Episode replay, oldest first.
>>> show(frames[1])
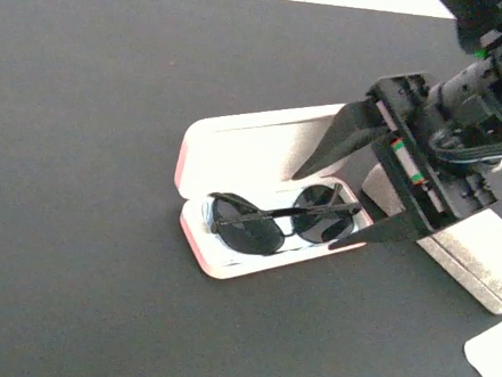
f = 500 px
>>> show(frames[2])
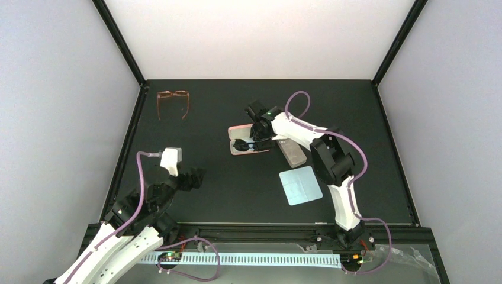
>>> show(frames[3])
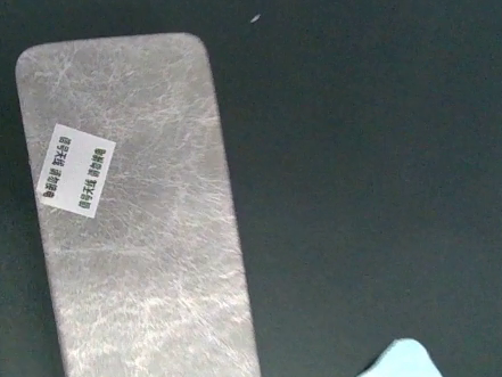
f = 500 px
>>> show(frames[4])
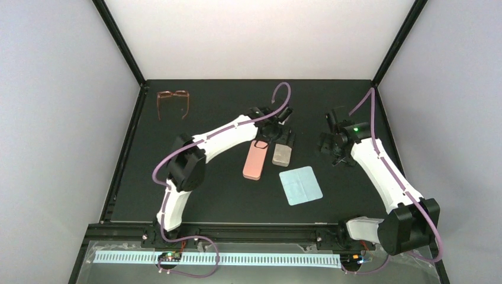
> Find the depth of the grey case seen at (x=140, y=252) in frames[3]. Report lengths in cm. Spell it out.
Sixteen centimetres
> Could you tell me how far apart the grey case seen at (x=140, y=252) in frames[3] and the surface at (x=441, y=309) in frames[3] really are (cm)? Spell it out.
Sixteen centimetres
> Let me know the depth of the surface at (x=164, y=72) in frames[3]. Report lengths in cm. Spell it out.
Seventeen centimetres
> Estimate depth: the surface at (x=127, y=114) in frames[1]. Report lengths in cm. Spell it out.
Forty-five centimetres
